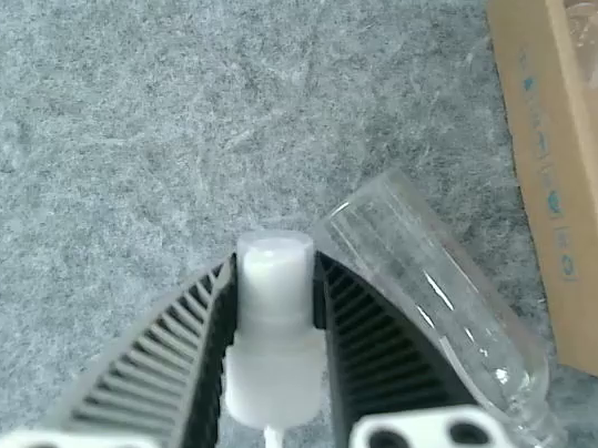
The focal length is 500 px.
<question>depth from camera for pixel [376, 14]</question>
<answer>27.2 cm</answer>
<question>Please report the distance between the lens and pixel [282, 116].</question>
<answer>26.8 cm</answer>
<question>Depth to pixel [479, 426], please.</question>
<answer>7.7 cm</answer>
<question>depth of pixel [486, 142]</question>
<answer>25.6 cm</answer>
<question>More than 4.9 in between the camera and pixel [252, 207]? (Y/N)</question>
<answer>Y</answer>
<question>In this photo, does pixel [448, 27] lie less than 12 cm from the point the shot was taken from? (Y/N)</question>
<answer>N</answer>
